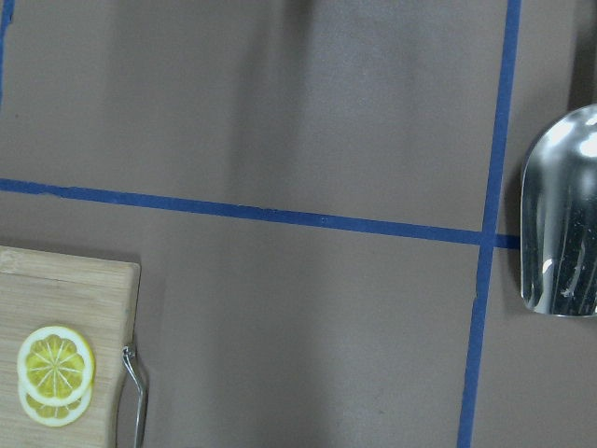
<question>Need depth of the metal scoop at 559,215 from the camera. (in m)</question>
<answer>About 0.287 m</answer>
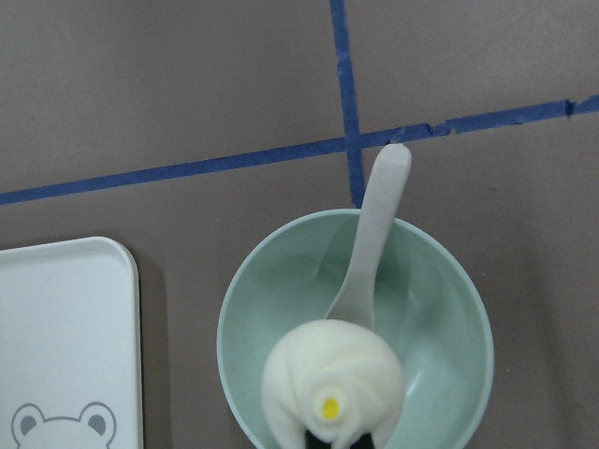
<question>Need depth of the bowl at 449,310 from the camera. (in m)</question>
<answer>About 0.229 m</answer>
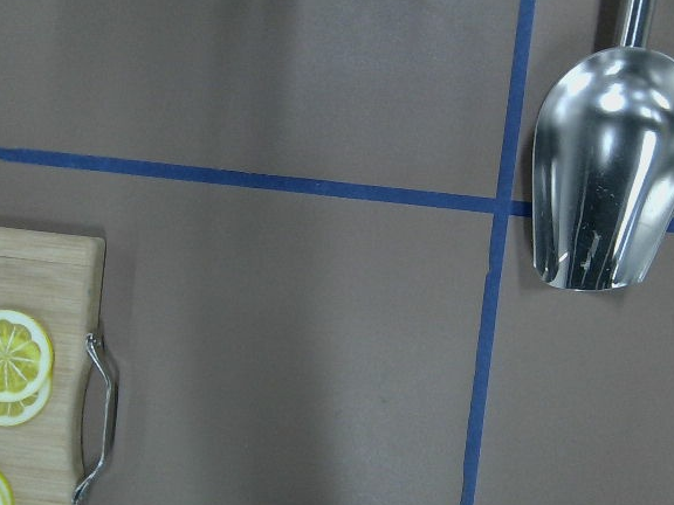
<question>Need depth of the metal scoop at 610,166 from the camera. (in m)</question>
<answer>About 0.313 m</answer>
